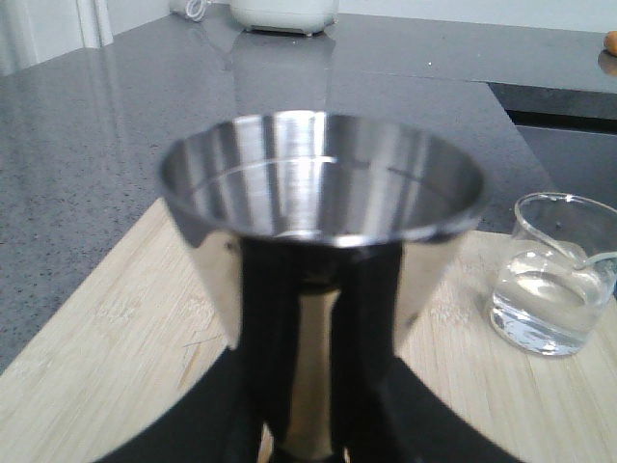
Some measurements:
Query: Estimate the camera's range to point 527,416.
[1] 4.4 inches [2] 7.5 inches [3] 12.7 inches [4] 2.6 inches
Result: [2]
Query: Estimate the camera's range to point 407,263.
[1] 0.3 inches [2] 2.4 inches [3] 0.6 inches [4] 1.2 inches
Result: [2]
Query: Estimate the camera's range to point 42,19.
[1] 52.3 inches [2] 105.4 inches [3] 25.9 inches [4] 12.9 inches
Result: [3]
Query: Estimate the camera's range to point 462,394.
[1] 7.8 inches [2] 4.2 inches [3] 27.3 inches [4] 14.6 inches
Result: [1]
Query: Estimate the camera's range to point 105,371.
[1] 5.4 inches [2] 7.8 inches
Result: [2]
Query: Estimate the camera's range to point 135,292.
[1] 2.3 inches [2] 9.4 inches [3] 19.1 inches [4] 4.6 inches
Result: [2]
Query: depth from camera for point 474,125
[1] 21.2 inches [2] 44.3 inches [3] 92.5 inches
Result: [1]
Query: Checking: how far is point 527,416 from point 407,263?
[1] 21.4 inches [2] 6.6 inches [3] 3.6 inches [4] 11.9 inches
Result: [2]
